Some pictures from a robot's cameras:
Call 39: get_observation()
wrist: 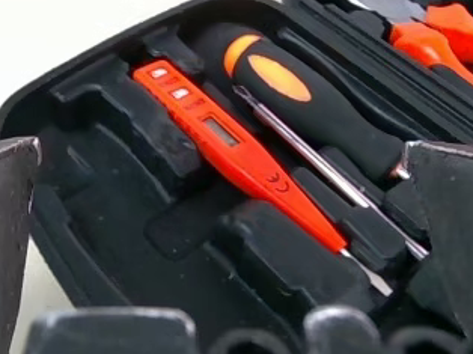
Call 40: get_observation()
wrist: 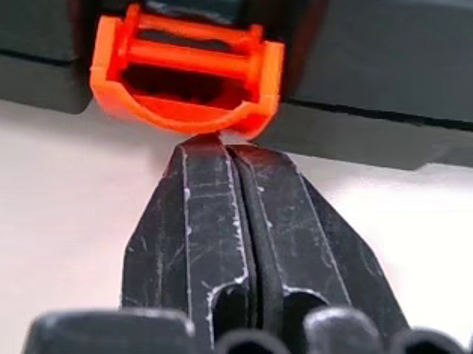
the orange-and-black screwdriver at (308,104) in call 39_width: 1in
